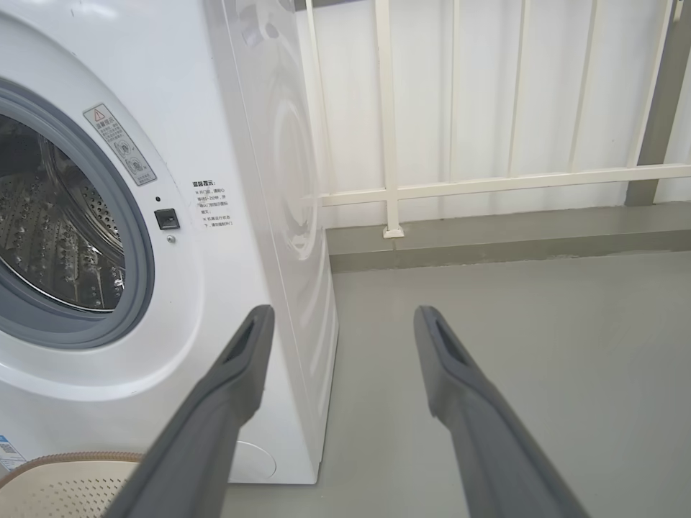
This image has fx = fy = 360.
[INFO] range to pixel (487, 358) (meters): 0.734
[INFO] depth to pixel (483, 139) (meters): 1.054
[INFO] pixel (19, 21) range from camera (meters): 0.268
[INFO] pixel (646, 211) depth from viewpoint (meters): 1.099
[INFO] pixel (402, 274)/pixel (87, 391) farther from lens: pixel (402, 274)
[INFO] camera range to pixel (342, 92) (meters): 1.000
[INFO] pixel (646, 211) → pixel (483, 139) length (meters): 0.569
